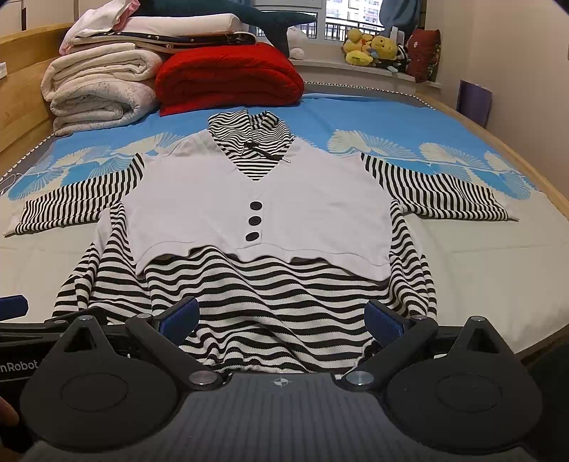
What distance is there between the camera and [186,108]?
895 mm

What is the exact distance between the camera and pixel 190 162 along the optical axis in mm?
561

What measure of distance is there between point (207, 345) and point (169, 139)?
0.649 metres

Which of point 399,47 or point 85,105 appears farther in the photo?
point 399,47

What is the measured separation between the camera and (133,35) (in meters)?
0.704

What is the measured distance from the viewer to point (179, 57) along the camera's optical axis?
2.568 ft

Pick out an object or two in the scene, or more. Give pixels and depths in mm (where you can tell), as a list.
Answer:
- wooden bed rail (533, 169)
- red blanket (228, 78): 830 mm

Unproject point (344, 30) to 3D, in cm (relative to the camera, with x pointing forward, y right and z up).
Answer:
(171.8, 52.7, 178.7)

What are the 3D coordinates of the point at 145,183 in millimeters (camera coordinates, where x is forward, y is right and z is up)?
(491, -283, 115)

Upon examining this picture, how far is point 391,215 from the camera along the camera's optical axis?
41.3cm

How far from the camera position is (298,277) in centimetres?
32.2

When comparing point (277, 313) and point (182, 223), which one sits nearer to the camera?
point (277, 313)

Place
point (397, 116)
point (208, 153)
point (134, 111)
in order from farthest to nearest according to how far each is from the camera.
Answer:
point (397, 116) > point (134, 111) > point (208, 153)

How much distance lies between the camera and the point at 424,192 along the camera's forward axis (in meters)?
0.480

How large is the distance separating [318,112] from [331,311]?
813mm

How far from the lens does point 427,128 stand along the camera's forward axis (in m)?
0.866

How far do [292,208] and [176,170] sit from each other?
28.4cm

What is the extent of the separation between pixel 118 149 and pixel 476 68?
1776 millimetres
